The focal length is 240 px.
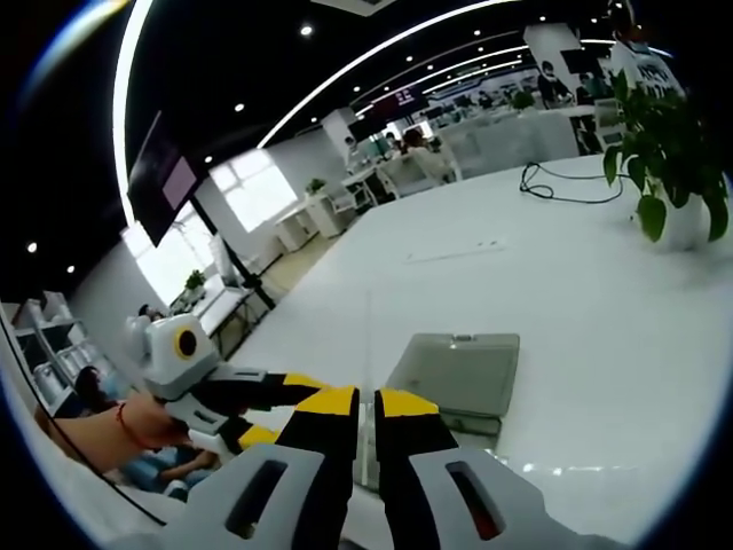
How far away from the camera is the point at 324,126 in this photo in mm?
5153

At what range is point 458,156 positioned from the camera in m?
1.51

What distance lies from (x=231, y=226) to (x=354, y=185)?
2.79 metres

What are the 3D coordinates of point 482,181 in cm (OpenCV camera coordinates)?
(46.4, -39.8, 84.0)

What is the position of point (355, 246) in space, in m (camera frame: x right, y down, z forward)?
(-0.044, -0.128, 0.915)

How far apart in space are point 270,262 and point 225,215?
1458 millimetres

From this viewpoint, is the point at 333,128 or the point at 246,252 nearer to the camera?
the point at 246,252

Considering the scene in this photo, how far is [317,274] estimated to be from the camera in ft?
2.91

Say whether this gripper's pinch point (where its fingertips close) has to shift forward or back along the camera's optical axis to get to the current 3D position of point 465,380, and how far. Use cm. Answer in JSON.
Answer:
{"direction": "forward", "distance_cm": 13.4}

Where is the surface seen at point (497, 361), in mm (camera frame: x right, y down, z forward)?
(160, 99, 256)

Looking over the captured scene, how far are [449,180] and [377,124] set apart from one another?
1.97 m

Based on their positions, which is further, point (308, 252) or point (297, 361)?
point (308, 252)

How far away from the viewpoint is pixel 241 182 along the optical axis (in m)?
4.58

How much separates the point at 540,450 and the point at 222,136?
18.165ft

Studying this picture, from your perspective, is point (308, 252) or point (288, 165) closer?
point (308, 252)

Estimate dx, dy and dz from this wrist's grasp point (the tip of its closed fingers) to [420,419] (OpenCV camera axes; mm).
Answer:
(17, -8, -45)

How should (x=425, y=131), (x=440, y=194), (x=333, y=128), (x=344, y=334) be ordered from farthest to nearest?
(x=333, y=128) → (x=425, y=131) → (x=440, y=194) → (x=344, y=334)

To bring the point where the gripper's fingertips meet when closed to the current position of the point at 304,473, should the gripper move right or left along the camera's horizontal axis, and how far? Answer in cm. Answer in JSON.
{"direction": "left", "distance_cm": 2.1}

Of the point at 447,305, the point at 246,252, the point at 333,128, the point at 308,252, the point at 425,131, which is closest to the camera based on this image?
the point at 447,305

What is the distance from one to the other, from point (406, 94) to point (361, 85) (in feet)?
11.50

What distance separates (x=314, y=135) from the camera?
19.219ft

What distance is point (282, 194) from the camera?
5.23m

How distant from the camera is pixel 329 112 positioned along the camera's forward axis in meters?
5.05

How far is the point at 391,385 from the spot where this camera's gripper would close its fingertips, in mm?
196

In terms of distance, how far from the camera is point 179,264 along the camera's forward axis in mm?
3690

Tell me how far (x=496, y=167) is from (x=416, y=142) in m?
1.10

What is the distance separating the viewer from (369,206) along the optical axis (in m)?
3.82
